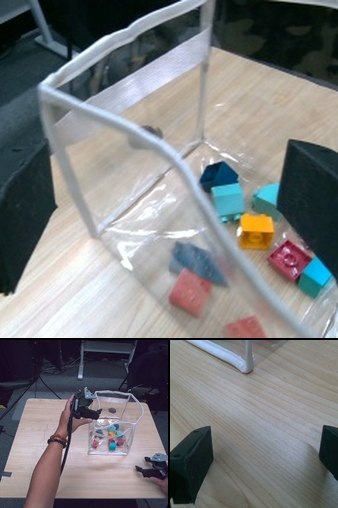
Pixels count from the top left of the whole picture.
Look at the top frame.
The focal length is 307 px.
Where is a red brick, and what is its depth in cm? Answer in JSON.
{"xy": [190, 290], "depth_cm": 28.9}
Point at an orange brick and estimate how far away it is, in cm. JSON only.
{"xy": [256, 231], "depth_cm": 30.5}
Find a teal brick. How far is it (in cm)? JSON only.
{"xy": [228, 199], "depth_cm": 33.5}
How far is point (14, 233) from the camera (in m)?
0.07
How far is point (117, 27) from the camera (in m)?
1.02
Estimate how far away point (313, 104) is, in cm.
45.2
